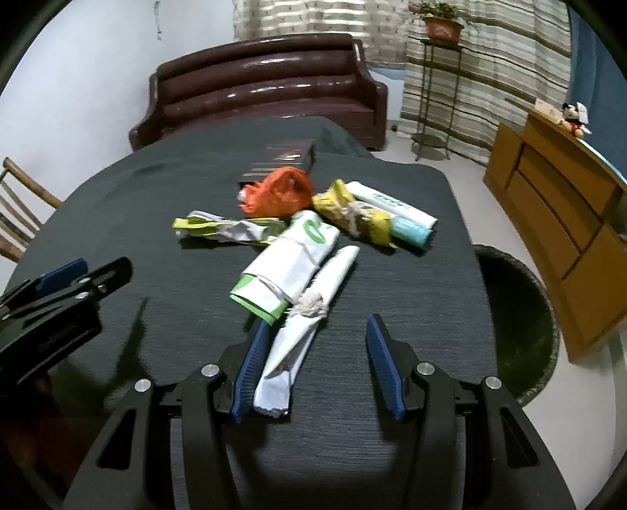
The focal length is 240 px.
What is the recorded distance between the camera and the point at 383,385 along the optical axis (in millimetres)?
81

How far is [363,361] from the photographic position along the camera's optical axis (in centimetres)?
11.6

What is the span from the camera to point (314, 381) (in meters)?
0.111

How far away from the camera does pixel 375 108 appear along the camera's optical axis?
1.362m

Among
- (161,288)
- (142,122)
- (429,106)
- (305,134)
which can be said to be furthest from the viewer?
(429,106)

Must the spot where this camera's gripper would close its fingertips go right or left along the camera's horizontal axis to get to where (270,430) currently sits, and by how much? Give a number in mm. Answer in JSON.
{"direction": "left", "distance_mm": 24}

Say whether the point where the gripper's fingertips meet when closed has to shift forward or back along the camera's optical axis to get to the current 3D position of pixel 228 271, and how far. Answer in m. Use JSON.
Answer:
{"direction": "forward", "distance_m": 0.034}

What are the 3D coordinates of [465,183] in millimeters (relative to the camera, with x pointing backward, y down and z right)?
(-1329, -546, 994)

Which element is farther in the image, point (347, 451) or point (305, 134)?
point (305, 134)

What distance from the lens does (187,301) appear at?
14.8 centimetres

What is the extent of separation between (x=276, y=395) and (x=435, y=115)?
209.9 centimetres

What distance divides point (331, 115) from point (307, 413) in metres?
1.663

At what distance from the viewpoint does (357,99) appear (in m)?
1.547

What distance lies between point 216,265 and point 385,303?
120mm

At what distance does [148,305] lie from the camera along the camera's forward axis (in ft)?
0.476

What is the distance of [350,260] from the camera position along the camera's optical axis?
0.150m

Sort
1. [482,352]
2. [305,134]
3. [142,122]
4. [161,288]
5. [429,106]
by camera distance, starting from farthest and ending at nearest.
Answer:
[429,106]
[142,122]
[305,134]
[161,288]
[482,352]

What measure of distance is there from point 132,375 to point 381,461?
0.507ft

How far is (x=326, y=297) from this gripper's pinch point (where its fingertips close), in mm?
19

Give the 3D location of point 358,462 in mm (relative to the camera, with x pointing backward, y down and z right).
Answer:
(-82, 91, 19)

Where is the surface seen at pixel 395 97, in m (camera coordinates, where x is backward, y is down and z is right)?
(-1.696, -1.494, 0.702)

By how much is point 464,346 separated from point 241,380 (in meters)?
0.119

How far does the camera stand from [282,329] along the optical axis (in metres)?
0.121

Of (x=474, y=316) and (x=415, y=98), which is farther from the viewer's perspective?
(x=415, y=98)

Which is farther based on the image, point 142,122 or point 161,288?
point 142,122

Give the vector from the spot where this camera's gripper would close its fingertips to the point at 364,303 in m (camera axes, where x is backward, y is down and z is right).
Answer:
(-0.011, -0.014, 0.027)

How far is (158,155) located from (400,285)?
0.515 meters
